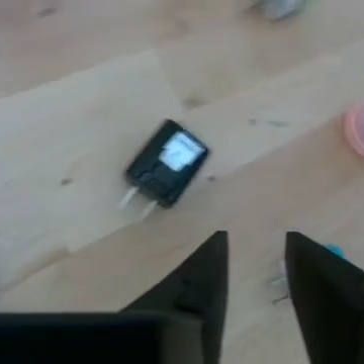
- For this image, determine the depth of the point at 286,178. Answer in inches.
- 8.6 inches
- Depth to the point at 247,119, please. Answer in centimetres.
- 21.8 centimetres
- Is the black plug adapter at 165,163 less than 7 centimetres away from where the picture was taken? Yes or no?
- No
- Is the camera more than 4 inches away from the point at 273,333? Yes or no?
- Yes
